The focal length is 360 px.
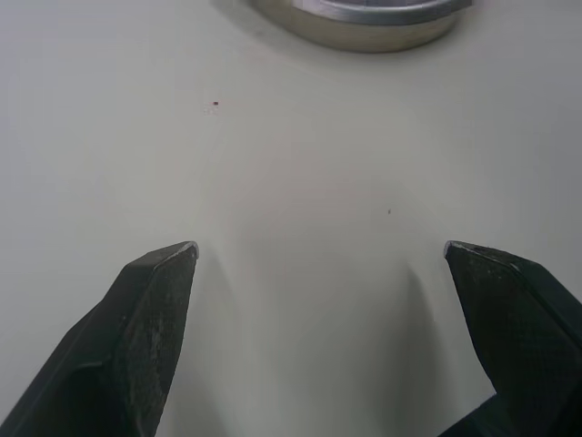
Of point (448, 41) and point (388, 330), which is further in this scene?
point (448, 41)

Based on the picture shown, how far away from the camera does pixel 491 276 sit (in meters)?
0.078

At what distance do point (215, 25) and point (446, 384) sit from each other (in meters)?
0.180

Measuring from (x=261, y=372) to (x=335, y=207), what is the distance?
0.060 m

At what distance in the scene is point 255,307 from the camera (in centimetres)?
11.3

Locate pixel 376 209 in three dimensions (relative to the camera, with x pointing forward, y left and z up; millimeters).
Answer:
(130, -30, 3)

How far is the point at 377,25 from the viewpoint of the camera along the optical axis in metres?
0.155

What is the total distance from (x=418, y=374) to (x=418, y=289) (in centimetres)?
2.6

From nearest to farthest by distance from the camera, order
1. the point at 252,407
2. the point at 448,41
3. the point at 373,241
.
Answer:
1. the point at 252,407
2. the point at 373,241
3. the point at 448,41

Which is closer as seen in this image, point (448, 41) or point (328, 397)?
point (328, 397)

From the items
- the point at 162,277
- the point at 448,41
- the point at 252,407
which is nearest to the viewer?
the point at 162,277

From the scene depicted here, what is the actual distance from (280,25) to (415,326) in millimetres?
150

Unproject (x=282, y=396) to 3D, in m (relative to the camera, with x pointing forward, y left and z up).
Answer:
(0.102, 0.003, -0.051)

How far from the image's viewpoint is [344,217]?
0.417ft

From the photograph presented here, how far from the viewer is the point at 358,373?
0.346ft

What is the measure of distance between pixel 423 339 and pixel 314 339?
34 millimetres

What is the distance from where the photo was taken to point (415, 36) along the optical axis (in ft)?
0.539

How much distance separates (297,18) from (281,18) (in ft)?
0.037

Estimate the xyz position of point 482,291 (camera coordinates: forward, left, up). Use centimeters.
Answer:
(8.2, -4.4, -1.7)

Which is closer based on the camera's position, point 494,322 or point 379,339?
point 494,322

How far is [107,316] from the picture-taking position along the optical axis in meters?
0.060

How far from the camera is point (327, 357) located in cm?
10.7

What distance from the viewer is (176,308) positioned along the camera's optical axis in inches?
3.28
